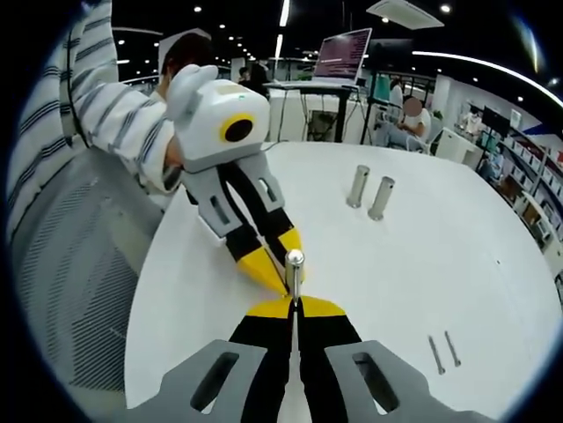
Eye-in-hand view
**Question:** From the camera, how far is point x=194, y=218?
[A] 0.06 meters
[B] 0.12 meters
[C] 0.49 meters
[D] 0.24 meters
**Answer:** [D]

**Question:** From the camera, how far is point x=249, y=263?
[A] 0.09 meters
[B] 0.14 meters
**Answer:** [B]

**Question:** Would you say point x=389, y=235 is behind point x=174, y=85, depth-wise, from the camera's view?
[A] No
[B] Yes
**Answer:** [B]

**Question:** Now find how far point x=174, y=85 is from point x=345, y=224.
[A] 0.15 meters
[B] 0.09 meters
[C] 0.25 meters
[D] 0.42 meters
**Answer:** [C]

**Question:** Give the depth of point x=222, y=157 relative to the camera.
[A] 0.30 meters
[B] 0.06 meters
[C] 0.14 meters
[D] 0.03 meters
**Answer:** [C]

**Question:** Could you estimate how far point x=204, y=239 is from the camera?
[A] 0.22 meters
[B] 0.38 meters
**Answer:** [A]

**Question:** Camera distance of point x=345, y=224?
[A] 0.43 meters
[B] 0.14 meters
[C] 0.25 meters
[D] 0.08 meters
**Answer:** [C]

**Question:** Checking: how far is point x=194, y=218 from point x=222, y=157?
[A] 0.01 meters
[B] 0.03 meters
[C] 0.07 meters
[D] 0.14 meters
**Answer:** [D]

